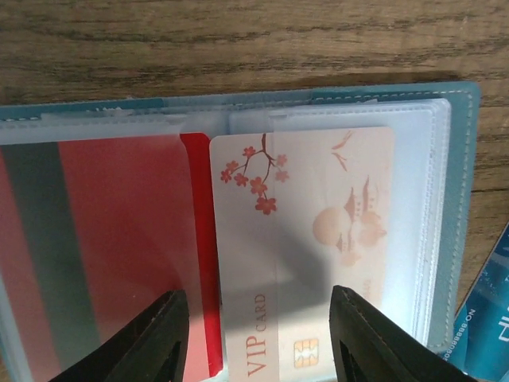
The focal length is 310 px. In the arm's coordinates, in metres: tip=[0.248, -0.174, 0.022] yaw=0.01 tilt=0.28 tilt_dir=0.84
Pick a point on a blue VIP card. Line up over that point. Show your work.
Blue VIP card: at (478, 350)
Going straight down, the gripper lands at: (257, 301)
Gap right in the image ≈ 0.105 m
Gap up in the image ≈ -0.047 m
Image right, in the arm's axes = (cos(yaw), sin(yaw)) = (cos(0.01), sin(0.01)) = (1.000, 0.010)
Image up, in the arm's axes = (-sin(yaw), cos(yaw)) = (-0.010, 1.000)
Move = gap right · image right + gap up · image up = 0.105 · (1.000, 0.010) + (-0.047) · (-0.010, 1.000) = (0.105, -0.046) m
Target = tip + move = (0.248, -0.174) + (0.105, -0.046) = (0.353, -0.220) m
Length of the move = √(0.105² + (-0.046)²) = 0.115 m
Lined up before moving (within 0.02 m)? 0.115 ≥ 0.02, so no
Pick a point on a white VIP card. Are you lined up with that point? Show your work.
White VIP card: at (303, 196)
Going straight down, the gripper lands at: (257, 301)
Gap right in the image ≈ 0.014 m
Gap up in the image ≈ 0.033 m
Image right, in the arm's axes = (cos(yaw), sin(yaw)) = (cos(0.01), sin(0.01)) = (1.000, 0.010)
Image up, in the arm's axes = (-sin(yaw), cos(yaw)) = (-0.010, 1.000)
Move = gap right · image right + gap up · image up = 0.014 · (1.000, 0.010) + 0.033 · (-0.010, 1.000) = (0.014, 0.033) m
Target = tip + move = (0.248, -0.174) + (0.014, 0.033) = (0.262, -0.141) m
Length of the move = √(0.014² + 0.033²) = 0.036 m
Lined up (within 0.02 m)? 0.036 ≥ 0.02, so no
